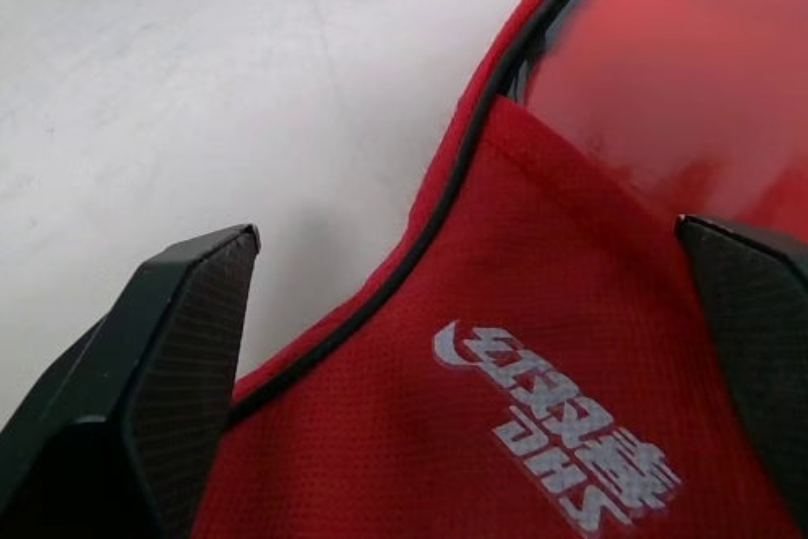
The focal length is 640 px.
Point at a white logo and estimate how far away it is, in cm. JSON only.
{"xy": [588, 460], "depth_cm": 8.9}
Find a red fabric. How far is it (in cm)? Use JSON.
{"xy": [378, 465], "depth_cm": 9.0}
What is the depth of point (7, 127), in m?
0.153
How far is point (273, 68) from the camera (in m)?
0.153
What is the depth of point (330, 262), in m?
0.127
